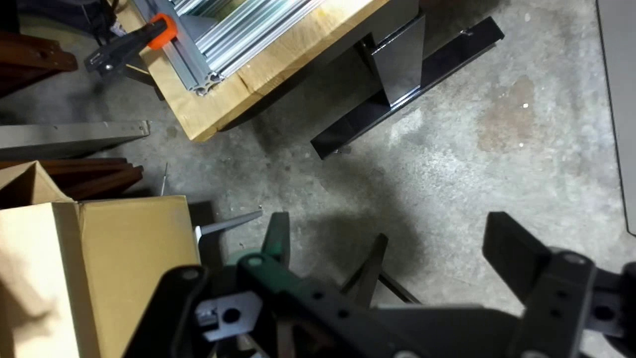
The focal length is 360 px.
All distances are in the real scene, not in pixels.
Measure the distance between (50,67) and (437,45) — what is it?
1472 millimetres

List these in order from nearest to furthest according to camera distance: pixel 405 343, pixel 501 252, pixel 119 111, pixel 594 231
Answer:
1. pixel 405 343
2. pixel 501 252
3. pixel 594 231
4. pixel 119 111

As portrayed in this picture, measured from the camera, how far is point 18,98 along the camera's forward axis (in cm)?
168.1

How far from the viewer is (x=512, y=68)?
114.8 centimetres

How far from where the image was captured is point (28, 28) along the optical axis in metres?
1.611

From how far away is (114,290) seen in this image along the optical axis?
2.190ft

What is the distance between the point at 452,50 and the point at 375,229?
2.035 ft

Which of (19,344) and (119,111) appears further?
(119,111)

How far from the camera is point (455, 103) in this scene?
1.196m

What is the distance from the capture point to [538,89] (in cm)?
112.7

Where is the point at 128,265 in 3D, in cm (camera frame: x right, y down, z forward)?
(-37.5, 16.4, 71.1)

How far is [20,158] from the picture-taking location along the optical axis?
109.7cm

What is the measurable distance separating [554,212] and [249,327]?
121.3 centimetres

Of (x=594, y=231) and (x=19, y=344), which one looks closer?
(x=19, y=344)

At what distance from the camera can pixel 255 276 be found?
0.355ft

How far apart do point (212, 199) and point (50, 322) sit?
939 millimetres

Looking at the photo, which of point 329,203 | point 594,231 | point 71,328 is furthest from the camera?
point 329,203

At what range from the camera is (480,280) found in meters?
1.159

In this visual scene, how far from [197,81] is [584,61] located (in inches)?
46.32

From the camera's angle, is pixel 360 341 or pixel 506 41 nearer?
pixel 360 341

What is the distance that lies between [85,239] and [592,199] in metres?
1.271

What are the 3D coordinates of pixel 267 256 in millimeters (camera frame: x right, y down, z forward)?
(-18, 25, 120)

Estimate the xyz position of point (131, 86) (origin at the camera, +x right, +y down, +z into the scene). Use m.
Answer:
(-0.786, -0.396, 1.520)
